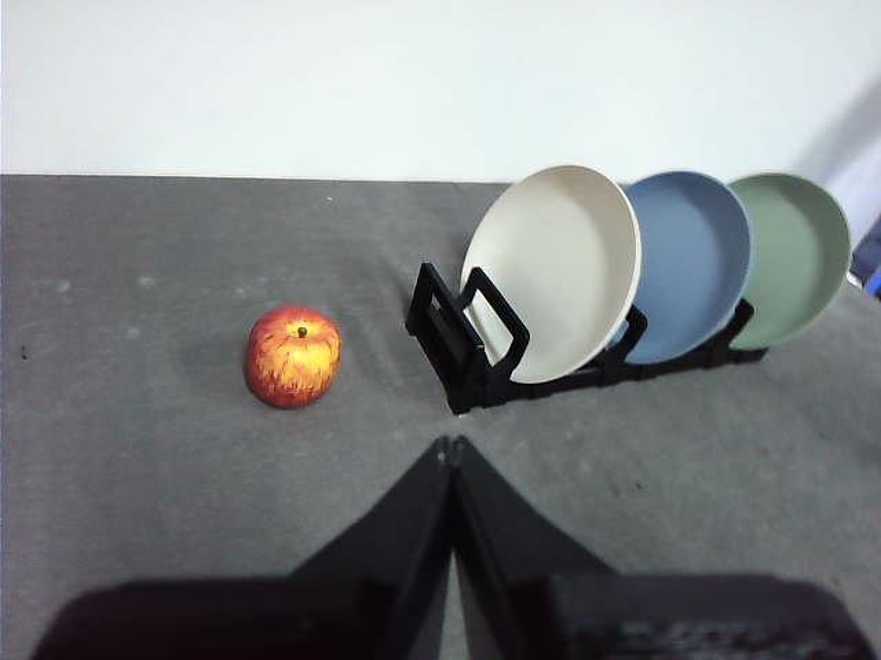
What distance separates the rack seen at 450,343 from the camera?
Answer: ~54.6 centimeters
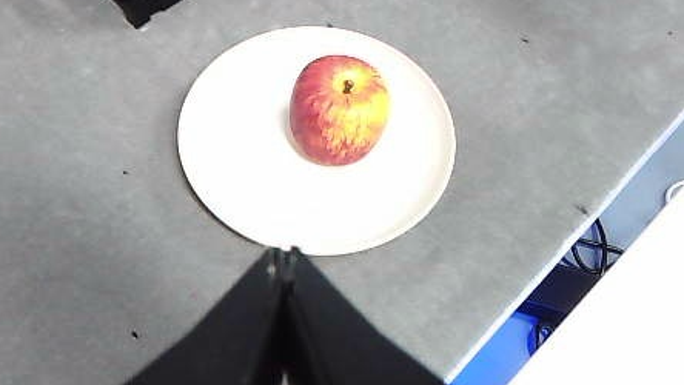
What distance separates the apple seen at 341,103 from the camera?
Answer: ~47.6 centimeters
